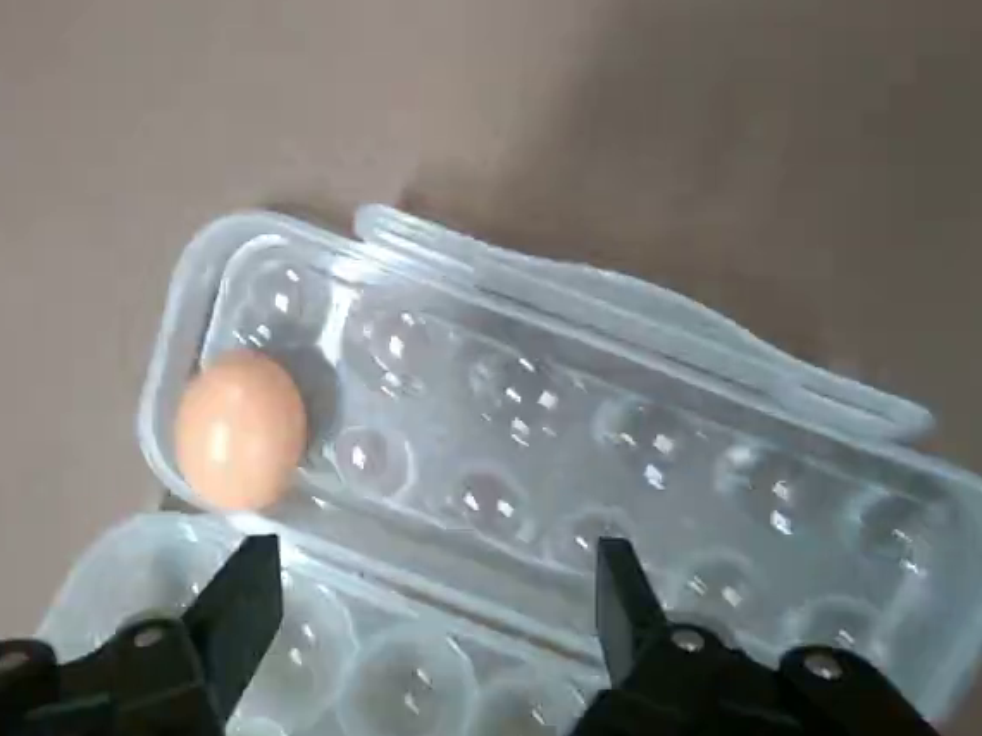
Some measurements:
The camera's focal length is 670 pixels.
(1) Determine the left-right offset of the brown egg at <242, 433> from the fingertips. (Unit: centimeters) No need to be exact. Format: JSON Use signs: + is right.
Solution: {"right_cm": -7}
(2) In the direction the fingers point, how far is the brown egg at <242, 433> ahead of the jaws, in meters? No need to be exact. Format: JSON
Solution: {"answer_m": 0.06}
